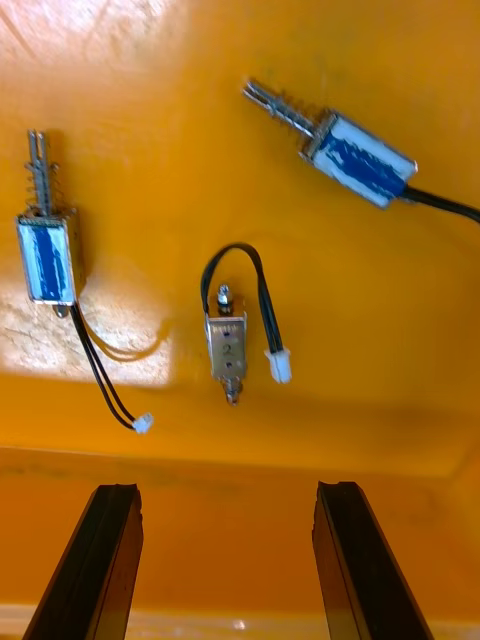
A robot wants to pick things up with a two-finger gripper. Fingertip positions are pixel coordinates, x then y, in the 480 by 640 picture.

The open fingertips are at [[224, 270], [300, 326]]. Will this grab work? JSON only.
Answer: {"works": true}

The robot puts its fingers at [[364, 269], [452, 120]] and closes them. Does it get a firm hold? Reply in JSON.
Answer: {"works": false, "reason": "misses"}

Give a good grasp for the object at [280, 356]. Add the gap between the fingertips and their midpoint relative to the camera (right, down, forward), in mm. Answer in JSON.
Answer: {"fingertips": [[225, 301], [311, 290]], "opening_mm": 28, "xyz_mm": [12, -5, 128]}

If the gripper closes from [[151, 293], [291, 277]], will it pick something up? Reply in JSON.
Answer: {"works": false, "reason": "blocked"}

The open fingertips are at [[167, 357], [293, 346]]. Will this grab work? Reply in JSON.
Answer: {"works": true}

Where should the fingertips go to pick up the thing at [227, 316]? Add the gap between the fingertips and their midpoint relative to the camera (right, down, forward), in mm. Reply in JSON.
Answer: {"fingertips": [[168, 327], [276, 365]], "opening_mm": 48, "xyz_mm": [-2, 15, 160]}

